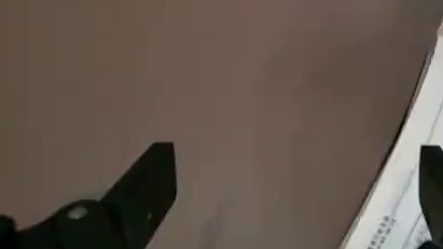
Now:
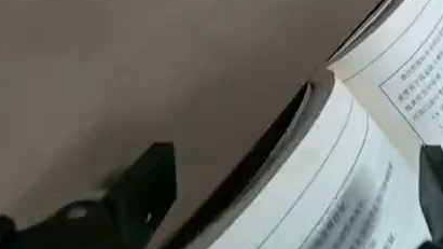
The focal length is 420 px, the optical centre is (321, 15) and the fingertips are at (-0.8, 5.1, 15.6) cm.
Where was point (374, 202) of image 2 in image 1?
out of view
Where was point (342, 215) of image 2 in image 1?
out of view
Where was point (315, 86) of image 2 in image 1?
[429, 52]
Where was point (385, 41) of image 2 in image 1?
out of view
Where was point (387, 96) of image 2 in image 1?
out of view
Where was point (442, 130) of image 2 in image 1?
out of view
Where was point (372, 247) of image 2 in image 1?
out of view
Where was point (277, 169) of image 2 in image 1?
[404, 128]
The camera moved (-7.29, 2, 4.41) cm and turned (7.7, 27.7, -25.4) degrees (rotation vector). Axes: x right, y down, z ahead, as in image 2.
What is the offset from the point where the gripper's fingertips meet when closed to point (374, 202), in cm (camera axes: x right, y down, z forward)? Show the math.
Same point in image 1: out of view, so can't triangulate
Estimated depth ≈ 16.2 cm
Right of the camera = (x - centre x) · depth / focal length = (374 - 321) · 16.2 / 420 = 2.0 cm
Down from the camera = (y - centre y) · depth / focal length = (202 - 15) · 16.2 / 420 = 7.2 cm
Offset = (right, down, depth) - fingertips = (2.0, 7.2, 16.2) - (-0.8, 5.1, 15.6) = (2.8, 2.1, 0.6) cm
Would closing now pinch that exact spot? no
